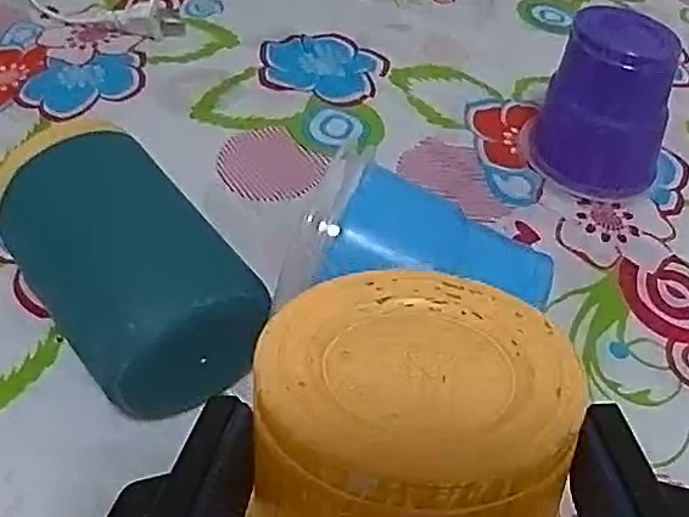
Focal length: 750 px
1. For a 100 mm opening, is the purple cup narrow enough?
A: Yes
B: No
A
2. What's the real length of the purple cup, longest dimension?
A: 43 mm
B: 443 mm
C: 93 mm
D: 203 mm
C
